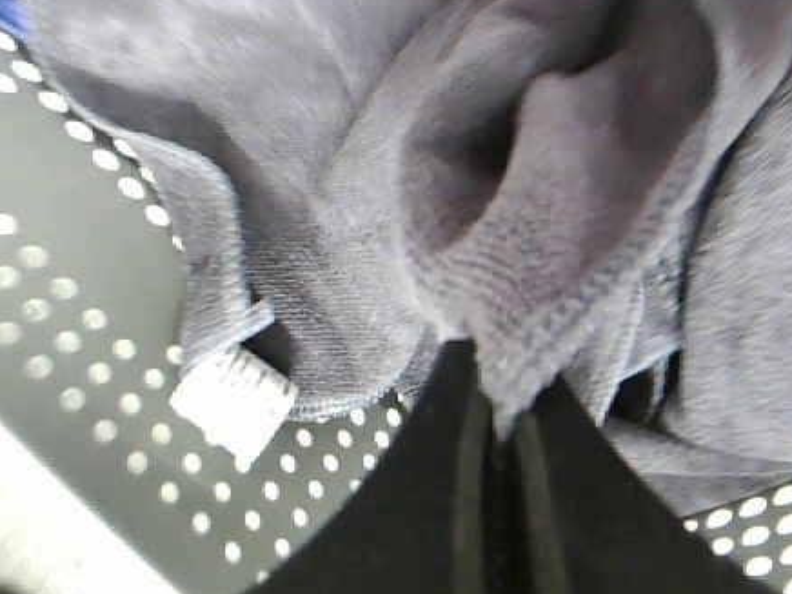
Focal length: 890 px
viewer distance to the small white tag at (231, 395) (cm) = 22.0
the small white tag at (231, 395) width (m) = 0.025
